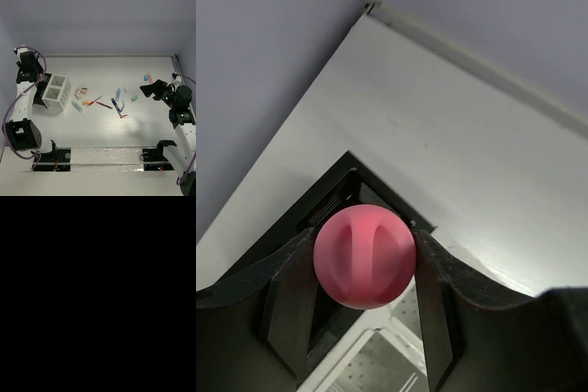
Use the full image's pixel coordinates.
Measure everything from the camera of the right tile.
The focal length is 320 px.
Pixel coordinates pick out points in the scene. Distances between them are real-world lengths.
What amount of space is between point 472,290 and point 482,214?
1.229 ft

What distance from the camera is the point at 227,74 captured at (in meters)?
0.311

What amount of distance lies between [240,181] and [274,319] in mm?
389

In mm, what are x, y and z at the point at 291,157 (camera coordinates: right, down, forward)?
(-133, -50, 419)

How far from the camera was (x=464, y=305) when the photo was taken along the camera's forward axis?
6.1cm

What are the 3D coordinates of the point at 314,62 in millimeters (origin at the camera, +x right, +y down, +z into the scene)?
(-112, -194, 461)

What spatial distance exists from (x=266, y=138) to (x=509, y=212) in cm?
35.1

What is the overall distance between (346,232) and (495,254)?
0.348m

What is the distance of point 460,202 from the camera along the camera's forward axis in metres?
0.437

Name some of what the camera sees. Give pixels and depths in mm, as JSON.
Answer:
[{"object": "black slotted box", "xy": [330, 198], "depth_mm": 297}]

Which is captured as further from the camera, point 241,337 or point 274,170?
point 274,170

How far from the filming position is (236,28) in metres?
0.290

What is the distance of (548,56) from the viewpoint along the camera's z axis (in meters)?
0.456

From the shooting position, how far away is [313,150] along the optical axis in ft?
1.398

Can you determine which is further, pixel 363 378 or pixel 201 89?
pixel 363 378

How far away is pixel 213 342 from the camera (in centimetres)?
5.3

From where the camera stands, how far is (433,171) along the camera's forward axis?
44.2 cm

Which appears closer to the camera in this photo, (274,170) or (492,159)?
(274,170)
